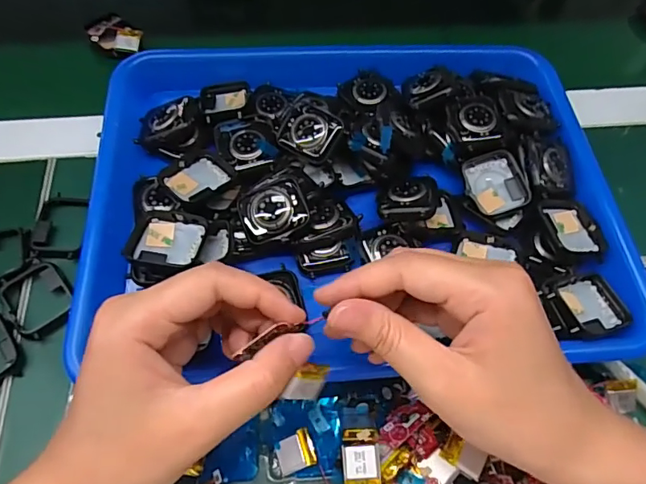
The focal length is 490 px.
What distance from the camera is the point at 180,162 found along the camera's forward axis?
0.310 metres

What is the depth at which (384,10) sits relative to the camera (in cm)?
206.8

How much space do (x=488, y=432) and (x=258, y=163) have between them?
207 millimetres

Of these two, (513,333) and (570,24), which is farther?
(570,24)

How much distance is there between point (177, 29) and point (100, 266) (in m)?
1.197

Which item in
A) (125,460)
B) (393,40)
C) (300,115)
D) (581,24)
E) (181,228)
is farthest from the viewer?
(393,40)

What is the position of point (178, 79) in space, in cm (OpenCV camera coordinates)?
(-11.1, -12.6, 37.4)

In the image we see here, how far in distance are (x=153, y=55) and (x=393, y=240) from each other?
22.2 centimetres

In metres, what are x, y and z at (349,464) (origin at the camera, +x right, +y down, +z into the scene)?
(0.013, 0.111, 0.248)

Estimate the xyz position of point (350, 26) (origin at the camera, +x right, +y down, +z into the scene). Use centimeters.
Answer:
(11.9, -93.6, 209.0)

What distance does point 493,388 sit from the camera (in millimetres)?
190

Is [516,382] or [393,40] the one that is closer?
[516,382]

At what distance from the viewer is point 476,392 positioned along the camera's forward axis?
0.630 feet

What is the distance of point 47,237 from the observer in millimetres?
322

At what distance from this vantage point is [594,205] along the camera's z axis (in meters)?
0.315

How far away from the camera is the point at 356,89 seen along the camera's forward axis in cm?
35.4

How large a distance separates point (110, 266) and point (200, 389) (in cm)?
13.3

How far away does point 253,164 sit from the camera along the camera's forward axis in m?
0.318

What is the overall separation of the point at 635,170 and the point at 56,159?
0.433 m

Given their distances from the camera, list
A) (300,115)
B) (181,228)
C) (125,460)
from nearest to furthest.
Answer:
(125,460), (181,228), (300,115)

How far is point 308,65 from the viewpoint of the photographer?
42.6 centimetres

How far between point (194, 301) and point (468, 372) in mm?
110

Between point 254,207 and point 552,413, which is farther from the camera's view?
point 254,207
